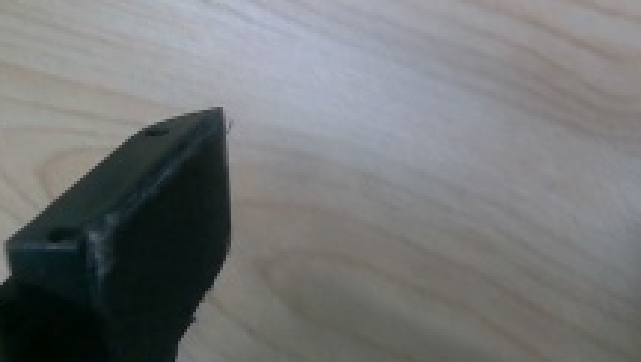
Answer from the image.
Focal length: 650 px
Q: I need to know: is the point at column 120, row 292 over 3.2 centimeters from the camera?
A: Yes
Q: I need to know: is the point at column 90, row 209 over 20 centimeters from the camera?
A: No
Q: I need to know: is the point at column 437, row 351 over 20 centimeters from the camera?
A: No
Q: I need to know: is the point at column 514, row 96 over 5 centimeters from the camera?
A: Yes
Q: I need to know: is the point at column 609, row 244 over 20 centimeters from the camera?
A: No
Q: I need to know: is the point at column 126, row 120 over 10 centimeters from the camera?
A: Yes
